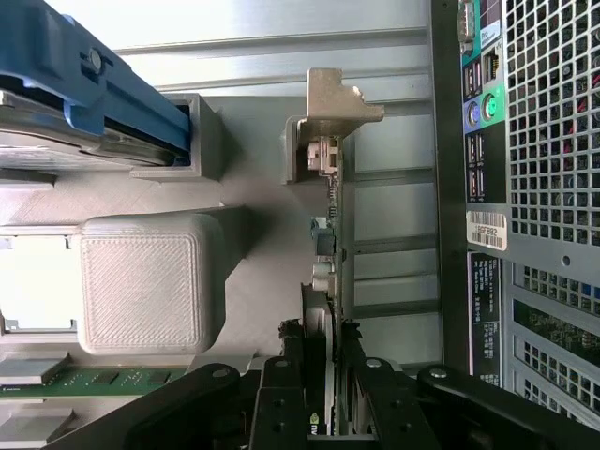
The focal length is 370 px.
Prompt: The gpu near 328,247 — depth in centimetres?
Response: 15.7

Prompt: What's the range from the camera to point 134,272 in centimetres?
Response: 7.3

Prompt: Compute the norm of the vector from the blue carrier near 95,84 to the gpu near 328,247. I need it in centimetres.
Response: 10.2

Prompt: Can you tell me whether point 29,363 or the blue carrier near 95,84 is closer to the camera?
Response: blue carrier near 95,84

